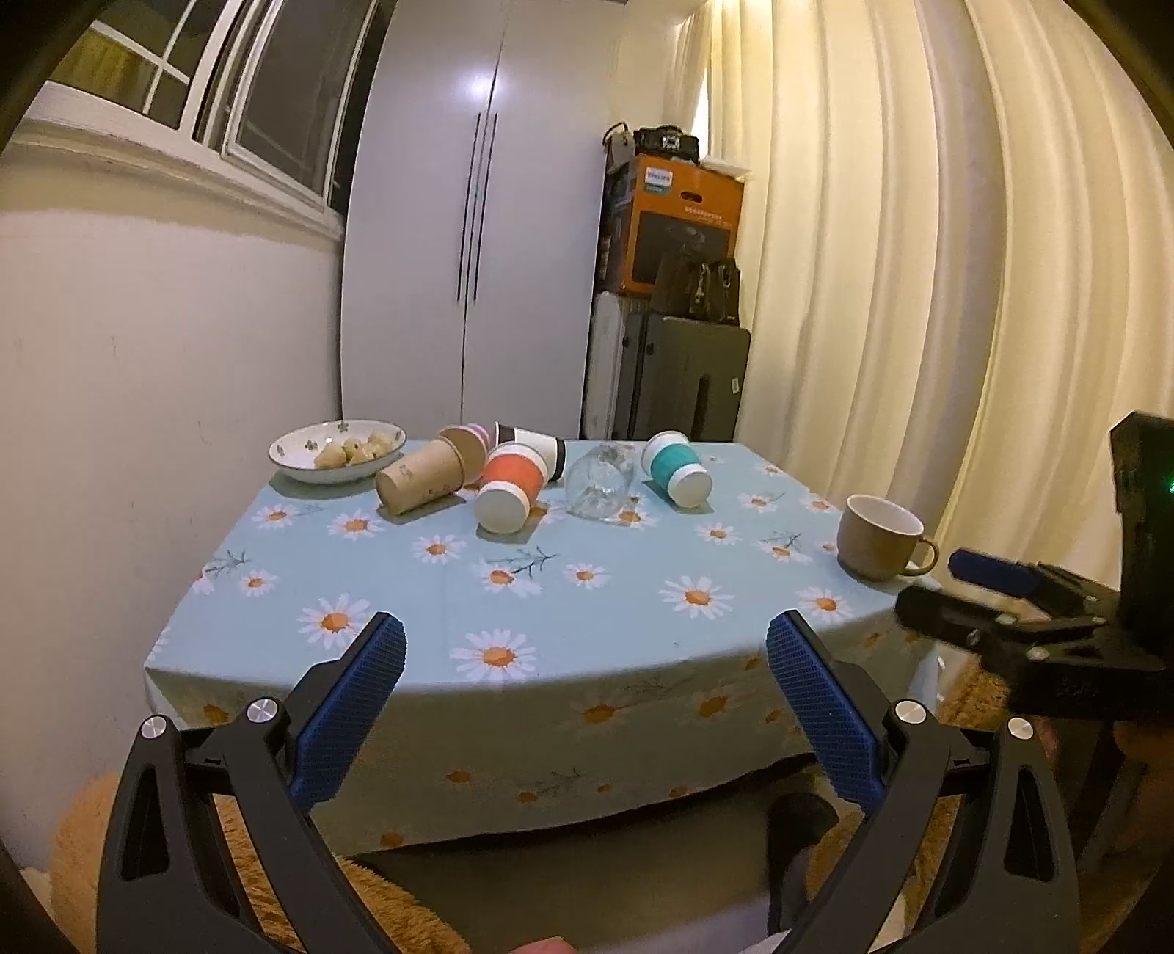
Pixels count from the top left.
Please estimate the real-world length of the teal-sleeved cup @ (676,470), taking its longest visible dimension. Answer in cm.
11.2
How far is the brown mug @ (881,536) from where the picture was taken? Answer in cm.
39.9
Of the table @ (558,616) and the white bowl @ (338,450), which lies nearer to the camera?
table
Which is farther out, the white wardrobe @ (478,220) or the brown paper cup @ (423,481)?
white wardrobe
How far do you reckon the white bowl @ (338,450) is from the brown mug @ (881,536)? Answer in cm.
65.8
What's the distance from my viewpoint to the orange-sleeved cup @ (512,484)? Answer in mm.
447
